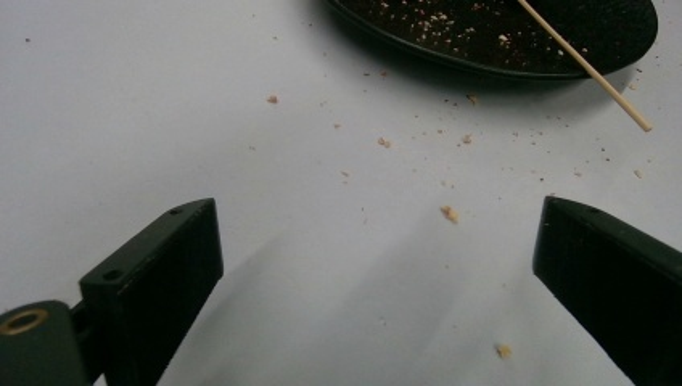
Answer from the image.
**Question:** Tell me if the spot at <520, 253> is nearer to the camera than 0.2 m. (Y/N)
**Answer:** Y.

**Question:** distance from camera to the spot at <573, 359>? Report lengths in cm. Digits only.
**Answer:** 10.8

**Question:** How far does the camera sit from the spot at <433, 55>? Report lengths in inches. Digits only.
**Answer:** 6.0

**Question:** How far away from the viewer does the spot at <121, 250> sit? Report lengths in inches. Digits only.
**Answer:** 2.6

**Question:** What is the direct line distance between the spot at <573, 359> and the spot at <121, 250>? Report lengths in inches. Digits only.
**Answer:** 5.1

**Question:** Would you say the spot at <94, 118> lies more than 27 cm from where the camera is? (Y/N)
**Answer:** N.

